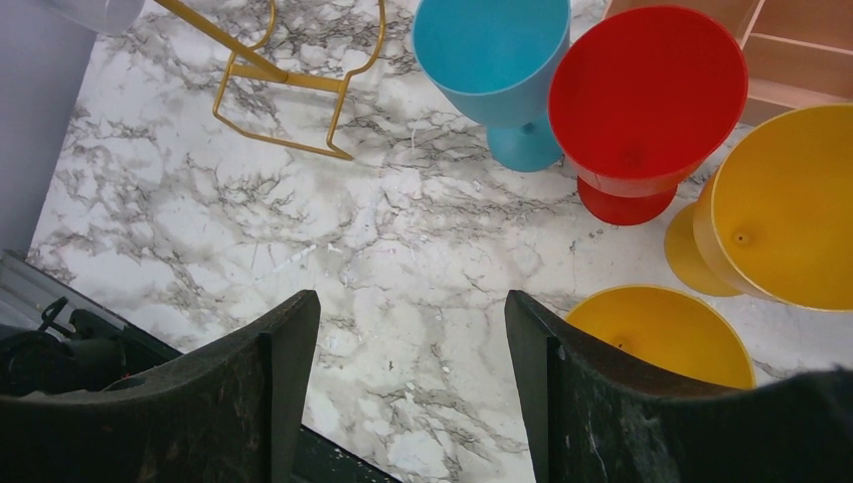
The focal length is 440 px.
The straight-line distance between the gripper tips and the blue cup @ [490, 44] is 8.0in.
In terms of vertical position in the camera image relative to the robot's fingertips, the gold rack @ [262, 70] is further up.
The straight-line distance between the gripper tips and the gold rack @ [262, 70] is 14.6in.
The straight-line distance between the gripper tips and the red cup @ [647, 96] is 7.0in.
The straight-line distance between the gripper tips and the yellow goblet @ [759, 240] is 9.3in.
